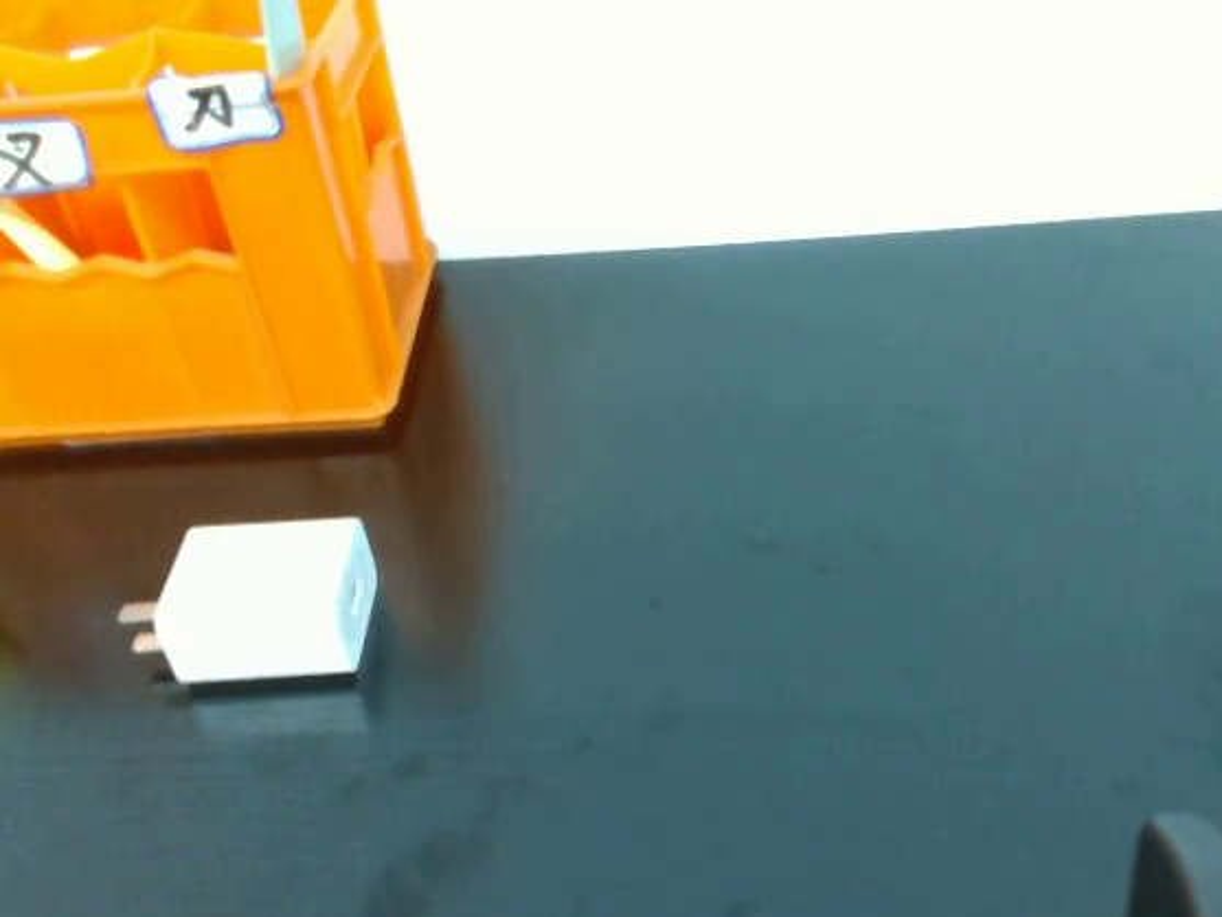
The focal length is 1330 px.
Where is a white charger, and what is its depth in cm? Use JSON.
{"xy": [264, 604], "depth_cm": 40.4}
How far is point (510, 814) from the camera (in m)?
0.372
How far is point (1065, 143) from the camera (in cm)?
60.9
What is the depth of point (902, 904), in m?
0.344
